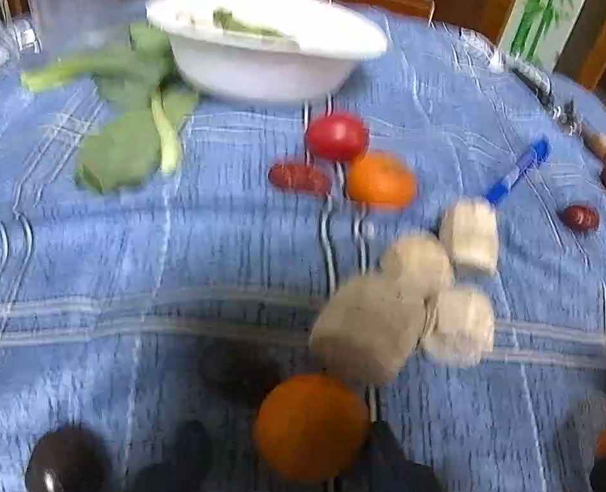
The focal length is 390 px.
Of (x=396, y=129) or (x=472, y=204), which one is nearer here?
(x=472, y=204)

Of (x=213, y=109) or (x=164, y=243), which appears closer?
(x=164, y=243)

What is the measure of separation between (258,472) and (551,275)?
6.97 inches

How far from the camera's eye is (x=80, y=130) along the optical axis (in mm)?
210

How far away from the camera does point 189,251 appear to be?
0.160 meters

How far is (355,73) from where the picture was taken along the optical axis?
28.6 cm

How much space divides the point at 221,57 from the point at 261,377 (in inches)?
6.56

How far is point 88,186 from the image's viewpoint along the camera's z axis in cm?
16.3

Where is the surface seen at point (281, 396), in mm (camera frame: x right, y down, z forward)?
(-6, 42, 103)

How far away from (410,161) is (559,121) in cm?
23.8

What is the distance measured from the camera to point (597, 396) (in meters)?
0.141

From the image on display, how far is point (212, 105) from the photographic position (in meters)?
0.234

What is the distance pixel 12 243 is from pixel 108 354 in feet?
0.289

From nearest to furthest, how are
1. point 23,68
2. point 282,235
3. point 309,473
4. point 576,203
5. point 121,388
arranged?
point 309,473 → point 121,388 → point 282,235 → point 576,203 → point 23,68

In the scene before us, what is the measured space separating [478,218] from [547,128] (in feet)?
0.713

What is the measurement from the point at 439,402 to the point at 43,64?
380mm

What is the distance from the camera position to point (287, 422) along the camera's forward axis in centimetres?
9.8

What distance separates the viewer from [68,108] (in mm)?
227

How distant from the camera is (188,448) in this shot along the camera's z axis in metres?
0.090

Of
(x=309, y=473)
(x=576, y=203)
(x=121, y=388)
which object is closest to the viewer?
(x=309, y=473)

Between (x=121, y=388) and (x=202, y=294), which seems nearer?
(x=121, y=388)

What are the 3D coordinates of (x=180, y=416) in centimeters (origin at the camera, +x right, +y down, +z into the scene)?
(-4.1, 5.5, 11.6)

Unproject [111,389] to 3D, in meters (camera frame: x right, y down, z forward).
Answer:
(-0.067, 0.047, 0.118)
